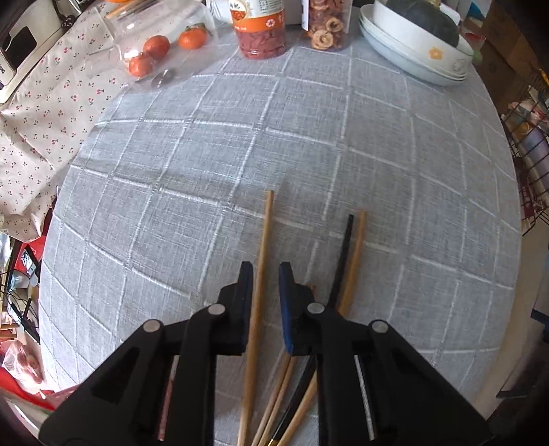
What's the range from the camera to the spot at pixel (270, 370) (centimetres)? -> about 12.2 centimetres
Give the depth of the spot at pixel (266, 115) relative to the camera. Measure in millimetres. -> about 170 millimetres
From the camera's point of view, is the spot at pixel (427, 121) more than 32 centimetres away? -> no
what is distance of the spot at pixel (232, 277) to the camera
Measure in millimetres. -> about 142 millimetres
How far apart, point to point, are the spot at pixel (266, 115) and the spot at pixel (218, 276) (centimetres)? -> about 13.7 centimetres
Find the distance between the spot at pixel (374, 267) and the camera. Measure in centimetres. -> about 13.3 centimetres
